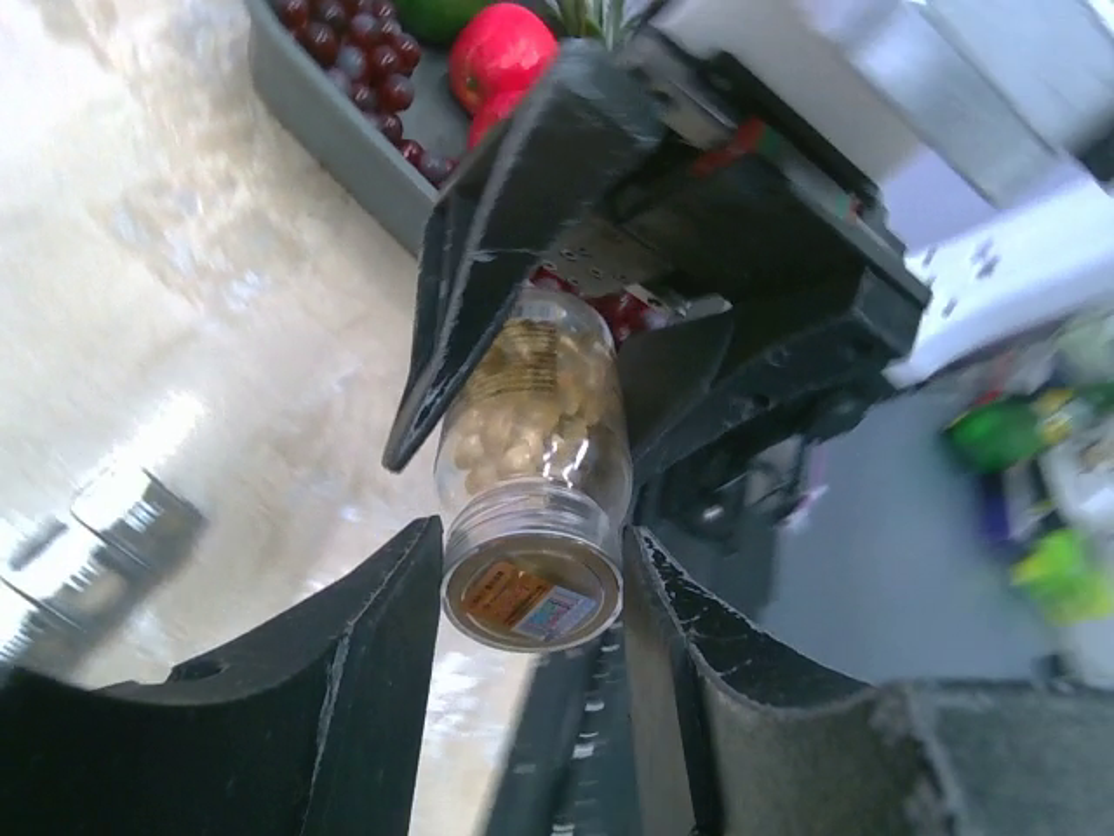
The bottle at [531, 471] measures 5.0cm across.
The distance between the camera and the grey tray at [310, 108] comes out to 36.7cm.
